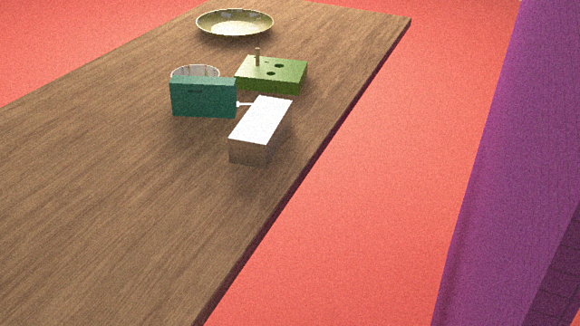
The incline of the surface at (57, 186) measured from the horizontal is 0°.
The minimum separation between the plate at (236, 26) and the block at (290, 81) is 0.152 metres.
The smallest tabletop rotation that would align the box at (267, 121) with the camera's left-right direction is 74°.
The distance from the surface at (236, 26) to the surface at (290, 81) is 0.456 metres.
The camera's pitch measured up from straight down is 55°.
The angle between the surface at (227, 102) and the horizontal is 90°.
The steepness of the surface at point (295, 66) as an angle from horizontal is 0°.
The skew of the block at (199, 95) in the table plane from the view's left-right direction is 2°.
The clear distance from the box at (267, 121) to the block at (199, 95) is 0.047 metres.
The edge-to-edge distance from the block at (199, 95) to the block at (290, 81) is 0.097 metres.
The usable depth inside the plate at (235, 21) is 0.024 metres.
